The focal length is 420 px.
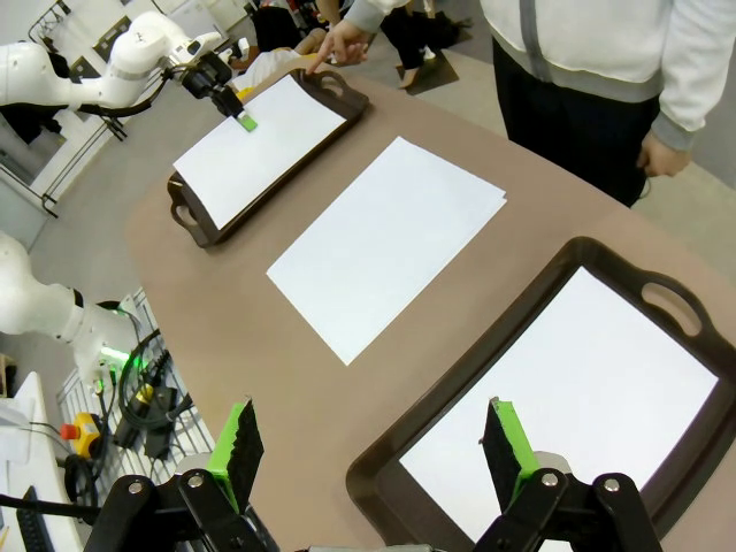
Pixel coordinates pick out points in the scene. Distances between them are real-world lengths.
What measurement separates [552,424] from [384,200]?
1.236 feet

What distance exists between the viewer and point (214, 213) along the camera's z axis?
721 mm

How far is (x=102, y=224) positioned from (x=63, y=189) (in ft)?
4.66

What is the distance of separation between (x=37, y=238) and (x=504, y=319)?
4533 millimetres

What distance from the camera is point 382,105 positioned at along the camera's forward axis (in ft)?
2.27

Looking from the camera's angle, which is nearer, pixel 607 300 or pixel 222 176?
pixel 607 300

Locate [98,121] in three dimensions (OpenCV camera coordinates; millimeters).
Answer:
(-2645, -1613, 3201)

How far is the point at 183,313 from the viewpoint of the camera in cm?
64.4

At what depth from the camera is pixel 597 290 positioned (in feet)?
1.36

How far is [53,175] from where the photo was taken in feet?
10.47

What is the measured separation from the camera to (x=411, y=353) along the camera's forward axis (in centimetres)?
47.6

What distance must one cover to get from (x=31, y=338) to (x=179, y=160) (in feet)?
9.35

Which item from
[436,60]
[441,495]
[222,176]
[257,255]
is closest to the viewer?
[441,495]

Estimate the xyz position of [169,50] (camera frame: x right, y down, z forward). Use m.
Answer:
(-0.381, -0.450, 0.633)

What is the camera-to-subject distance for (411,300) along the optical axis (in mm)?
506

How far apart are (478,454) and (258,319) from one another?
1.159 ft

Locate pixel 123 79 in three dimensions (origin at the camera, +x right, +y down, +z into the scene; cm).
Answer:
(-46.4, -39.0, 61.5)

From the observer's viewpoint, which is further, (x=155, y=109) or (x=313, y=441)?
(x=155, y=109)

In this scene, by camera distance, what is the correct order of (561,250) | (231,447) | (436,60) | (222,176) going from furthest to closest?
(436,60), (222,176), (561,250), (231,447)

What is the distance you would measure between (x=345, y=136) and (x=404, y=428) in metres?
0.49

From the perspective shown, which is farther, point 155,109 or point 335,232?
point 155,109

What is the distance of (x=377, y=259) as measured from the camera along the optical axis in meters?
0.55

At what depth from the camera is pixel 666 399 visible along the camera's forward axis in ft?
1.11
